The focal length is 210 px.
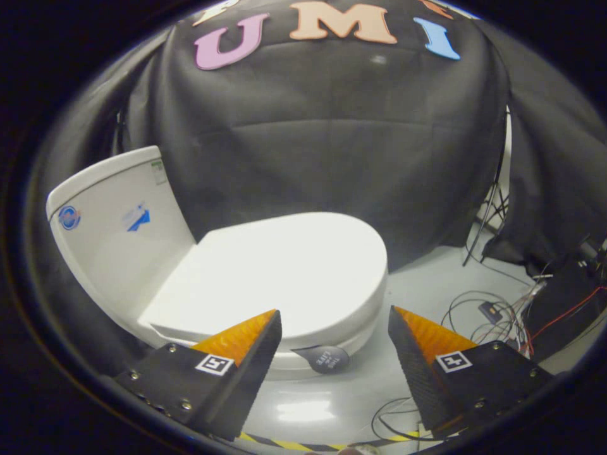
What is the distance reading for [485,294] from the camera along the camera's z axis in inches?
23.23

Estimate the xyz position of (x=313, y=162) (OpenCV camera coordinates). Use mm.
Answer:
(29, -255, 672)

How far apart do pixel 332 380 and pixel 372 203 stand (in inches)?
27.16

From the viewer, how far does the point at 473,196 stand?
662 millimetres

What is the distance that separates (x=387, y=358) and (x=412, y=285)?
40.3cm

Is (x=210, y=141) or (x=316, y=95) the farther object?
(x=210, y=141)

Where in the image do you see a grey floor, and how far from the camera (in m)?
[420, 291], 0.728 m

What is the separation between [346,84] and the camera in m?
0.513

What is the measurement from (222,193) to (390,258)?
2.519 feet

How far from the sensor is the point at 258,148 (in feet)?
2.174

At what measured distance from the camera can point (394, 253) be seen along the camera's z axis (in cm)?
82.5

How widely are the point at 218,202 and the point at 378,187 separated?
61.4 centimetres

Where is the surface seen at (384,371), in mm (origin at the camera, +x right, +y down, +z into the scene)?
(216, 489, 429)

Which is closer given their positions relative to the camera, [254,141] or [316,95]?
[316,95]

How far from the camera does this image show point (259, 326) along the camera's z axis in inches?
4.66

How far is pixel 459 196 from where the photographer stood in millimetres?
654

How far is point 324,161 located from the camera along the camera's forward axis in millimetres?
666
